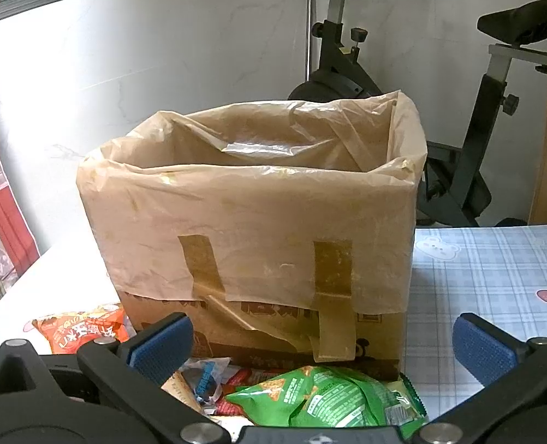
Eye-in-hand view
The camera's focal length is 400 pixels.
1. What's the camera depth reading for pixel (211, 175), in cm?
29.2cm.
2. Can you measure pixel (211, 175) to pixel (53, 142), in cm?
111.7cm.
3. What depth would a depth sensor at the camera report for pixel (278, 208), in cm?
29.3cm.
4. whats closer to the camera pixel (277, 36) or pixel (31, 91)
Pixel (31, 91).
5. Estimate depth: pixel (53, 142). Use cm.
116.1cm.
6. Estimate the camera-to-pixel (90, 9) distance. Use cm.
108.4cm.
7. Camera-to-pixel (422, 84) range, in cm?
133.2cm.
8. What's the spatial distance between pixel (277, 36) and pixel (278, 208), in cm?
143.9cm.
